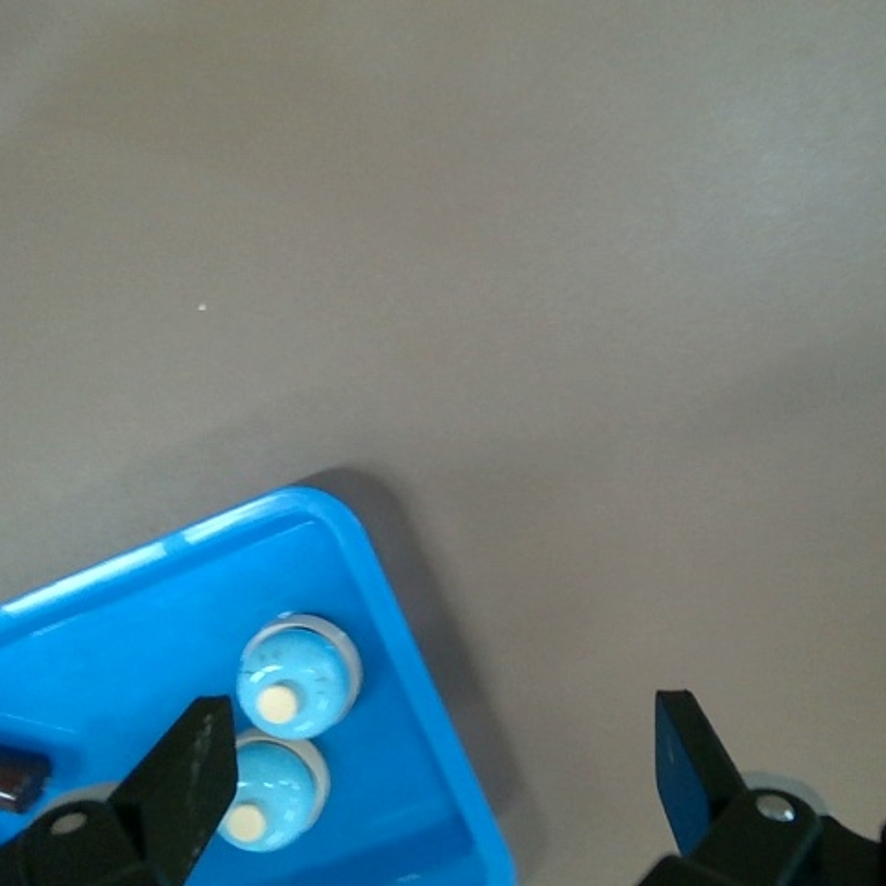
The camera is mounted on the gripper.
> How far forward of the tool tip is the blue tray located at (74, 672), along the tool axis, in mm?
240
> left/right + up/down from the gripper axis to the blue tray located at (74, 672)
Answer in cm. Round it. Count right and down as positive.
-23, 10
